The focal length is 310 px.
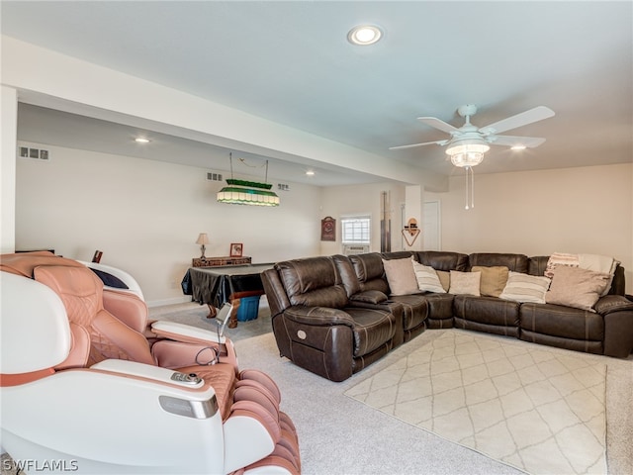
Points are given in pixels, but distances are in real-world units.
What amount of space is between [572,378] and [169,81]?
4.27 meters

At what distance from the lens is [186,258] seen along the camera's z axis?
5949 millimetres

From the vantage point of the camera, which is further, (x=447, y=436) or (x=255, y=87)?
(x=255, y=87)

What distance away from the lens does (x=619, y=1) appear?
1549 mm

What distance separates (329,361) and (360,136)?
2.59 metres

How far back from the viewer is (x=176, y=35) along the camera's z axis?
186 cm

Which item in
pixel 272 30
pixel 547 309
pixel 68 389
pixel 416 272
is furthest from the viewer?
pixel 416 272

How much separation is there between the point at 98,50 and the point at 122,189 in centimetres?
370

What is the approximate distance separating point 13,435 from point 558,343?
4581mm

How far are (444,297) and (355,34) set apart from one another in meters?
3.53

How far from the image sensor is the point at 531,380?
2.79 m

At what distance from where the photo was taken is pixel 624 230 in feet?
16.7

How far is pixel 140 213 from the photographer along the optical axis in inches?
214

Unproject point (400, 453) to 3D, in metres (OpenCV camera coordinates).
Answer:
(0.50, 1.29, 1.88)

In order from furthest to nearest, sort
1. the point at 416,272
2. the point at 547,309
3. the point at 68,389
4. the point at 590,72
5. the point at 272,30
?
the point at 416,272 → the point at 547,309 → the point at 590,72 → the point at 272,30 → the point at 68,389

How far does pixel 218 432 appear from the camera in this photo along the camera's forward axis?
4.24 ft

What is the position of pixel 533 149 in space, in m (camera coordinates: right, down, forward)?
(3.02, -1.22, 4.37)

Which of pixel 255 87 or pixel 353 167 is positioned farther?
pixel 353 167

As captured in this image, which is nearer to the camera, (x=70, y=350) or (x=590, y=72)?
(x=70, y=350)

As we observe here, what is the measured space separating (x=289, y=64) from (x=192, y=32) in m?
0.64

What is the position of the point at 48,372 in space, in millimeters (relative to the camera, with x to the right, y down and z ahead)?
(-1058, 534, 1240)

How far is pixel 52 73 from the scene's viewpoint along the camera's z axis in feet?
6.75

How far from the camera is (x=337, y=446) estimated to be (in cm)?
194
